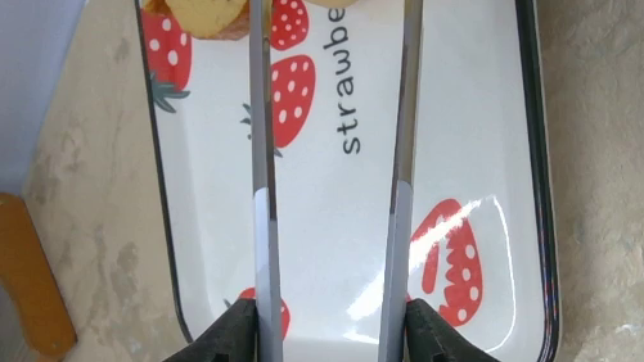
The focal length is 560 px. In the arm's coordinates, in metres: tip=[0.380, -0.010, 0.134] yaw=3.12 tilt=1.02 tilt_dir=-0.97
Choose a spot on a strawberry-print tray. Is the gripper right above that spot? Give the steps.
Strawberry-print tray: pixel (485, 240)
Where the gripper would land: (520, 264)
Error right in the picture ≈ -0.017 m
Error up in the picture ≈ 0.008 m
Picture right, in the arm's axes = (cos(yaw), sin(yaw)) = (cos(3.12), sin(3.12)) = (-1.000, 0.022)
Picture up, in the arm's axes = (-sin(yaw), cos(yaw)) = (-0.022, -1.000)
Move = error right × picture right + error up × picture up = -0.017 × (-1.000, 0.022) + 0.008 × (-0.022, -1.000) = (0.017, -0.008) m
Target = tip + move = (0.380, -0.010) + (0.017, -0.008) = (0.397, -0.018) m
Distance to move = √(0.017² + (-0.008)²) = 0.019 m
Lined up (within 0.02 m)? 0.019 < 0.02, so yes
